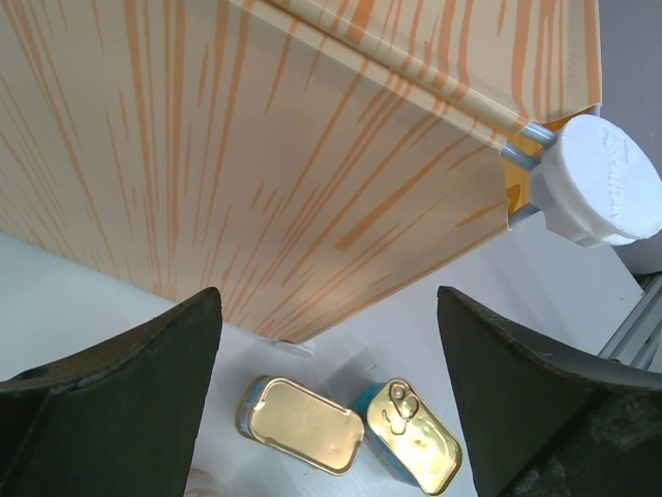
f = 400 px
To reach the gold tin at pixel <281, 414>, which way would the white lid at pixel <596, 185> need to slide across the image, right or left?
left
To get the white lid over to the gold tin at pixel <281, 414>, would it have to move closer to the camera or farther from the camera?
farther
